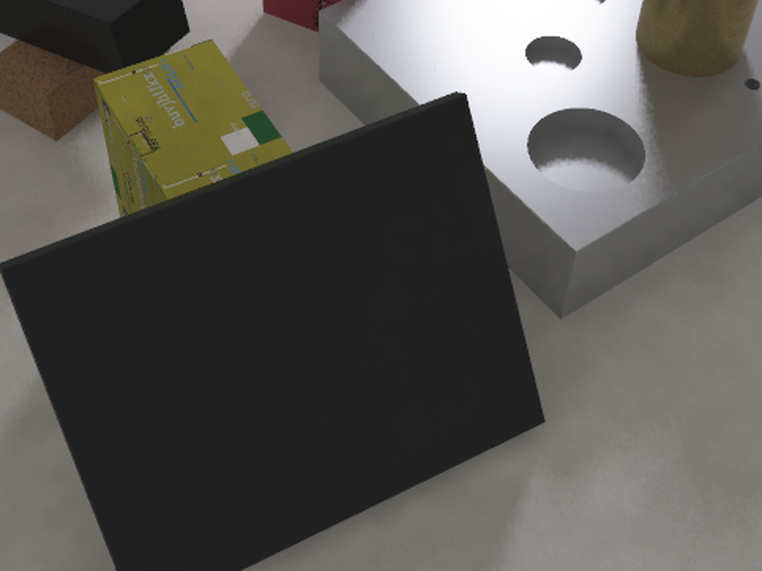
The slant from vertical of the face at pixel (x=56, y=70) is 90°.
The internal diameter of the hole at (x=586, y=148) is 0.050 m.
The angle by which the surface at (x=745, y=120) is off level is 0°.
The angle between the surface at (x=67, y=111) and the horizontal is 90°.
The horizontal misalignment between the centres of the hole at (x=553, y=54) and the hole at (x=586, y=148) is 0.060 m.
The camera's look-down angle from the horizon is 51°.
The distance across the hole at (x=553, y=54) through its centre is 0.026 m.
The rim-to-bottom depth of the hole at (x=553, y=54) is 0.007 m.
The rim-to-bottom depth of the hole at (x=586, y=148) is 0.012 m.
